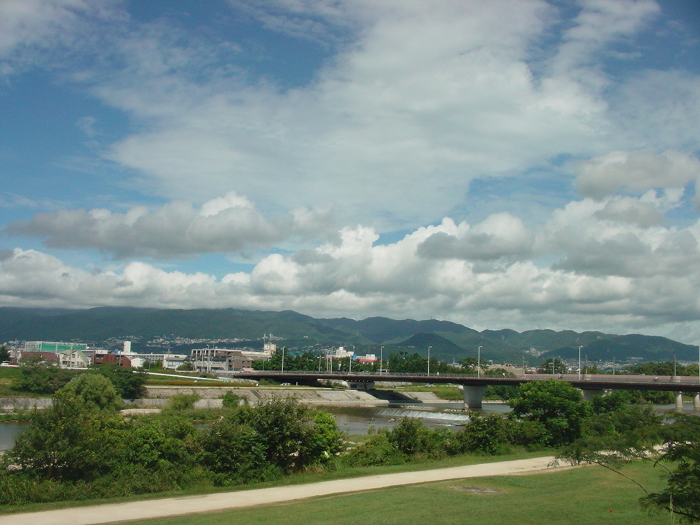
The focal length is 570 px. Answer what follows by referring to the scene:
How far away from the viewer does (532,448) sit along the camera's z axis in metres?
45.4

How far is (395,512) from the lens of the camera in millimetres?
21156

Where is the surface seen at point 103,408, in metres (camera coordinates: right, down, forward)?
(-33.50, 19.84, 77.88)

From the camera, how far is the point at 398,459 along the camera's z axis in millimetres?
37438

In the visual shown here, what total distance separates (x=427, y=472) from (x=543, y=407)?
1890 centimetres

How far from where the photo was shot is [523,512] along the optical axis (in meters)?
21.3

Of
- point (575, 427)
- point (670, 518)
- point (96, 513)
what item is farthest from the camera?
point (575, 427)

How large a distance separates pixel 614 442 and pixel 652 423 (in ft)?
5.31

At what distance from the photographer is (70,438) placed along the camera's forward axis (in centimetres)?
2567

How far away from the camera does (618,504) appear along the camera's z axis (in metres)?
23.5

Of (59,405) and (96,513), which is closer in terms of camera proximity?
(96,513)

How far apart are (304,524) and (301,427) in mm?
13699

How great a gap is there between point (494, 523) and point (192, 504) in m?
12.2

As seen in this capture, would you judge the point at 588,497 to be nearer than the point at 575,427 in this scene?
Yes

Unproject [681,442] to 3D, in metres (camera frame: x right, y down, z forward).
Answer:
(8.41, 4.57, 14.55)

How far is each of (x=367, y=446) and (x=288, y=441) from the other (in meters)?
7.68

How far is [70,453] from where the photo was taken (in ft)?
82.5

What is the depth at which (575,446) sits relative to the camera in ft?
55.2

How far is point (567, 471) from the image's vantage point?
34125 millimetres

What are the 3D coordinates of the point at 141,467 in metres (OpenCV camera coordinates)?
(-10.01, 9.84, 27.45)

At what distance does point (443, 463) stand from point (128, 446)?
1998 cm

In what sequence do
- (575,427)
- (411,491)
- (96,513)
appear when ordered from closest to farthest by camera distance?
(96,513)
(411,491)
(575,427)

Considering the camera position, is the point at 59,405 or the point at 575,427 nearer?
the point at 59,405
